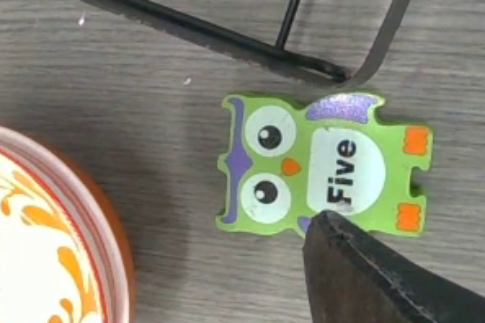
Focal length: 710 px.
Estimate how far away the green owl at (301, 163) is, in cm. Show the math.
Physical size ≈ 6.8 cm
Opposite edges: (220, 162), (429, 165)
Apparent size = √((429 − 220)² + (165 − 162)²) = 209 px
Distance = focal length × physical size ÷ apparent size = 710 × 6.8 ÷ 209 = 23.1 cm
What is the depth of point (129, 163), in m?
0.28
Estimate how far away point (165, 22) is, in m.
0.27
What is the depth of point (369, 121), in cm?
22.9
